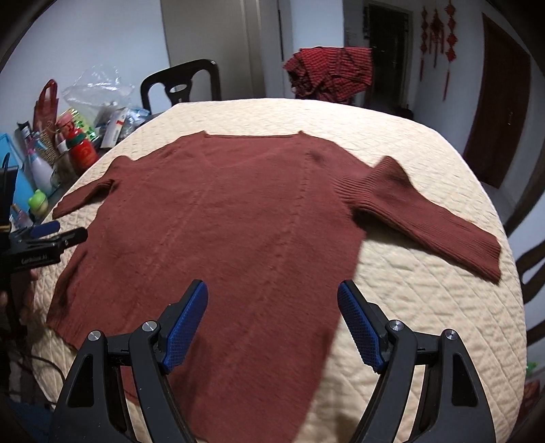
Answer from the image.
closest between the spot at pixel x=133, y=329 and the spot at pixel x=231, y=118 - The spot at pixel x=133, y=329.
distance from camera to the spot at pixel x=248, y=341 - 4.9in.
range offset the spot at pixel x=237, y=113 behind the spot at pixel x=318, y=399 - 14.2in.
